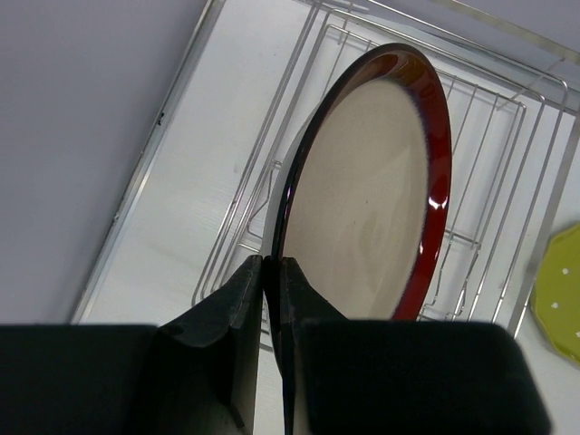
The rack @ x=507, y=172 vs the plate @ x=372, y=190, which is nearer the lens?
It looks like the plate is nearer.
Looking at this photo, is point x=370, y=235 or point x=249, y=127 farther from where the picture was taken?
Point x=249, y=127, by depth.
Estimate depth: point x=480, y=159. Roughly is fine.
I'd say 18 inches.
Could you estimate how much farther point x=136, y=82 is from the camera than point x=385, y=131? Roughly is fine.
Something like 7 inches.
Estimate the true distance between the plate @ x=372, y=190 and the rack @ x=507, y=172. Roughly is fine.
About 14 inches, straight-line.
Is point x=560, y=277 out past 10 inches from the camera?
yes
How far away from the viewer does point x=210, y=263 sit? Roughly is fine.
Looks like 17 inches.
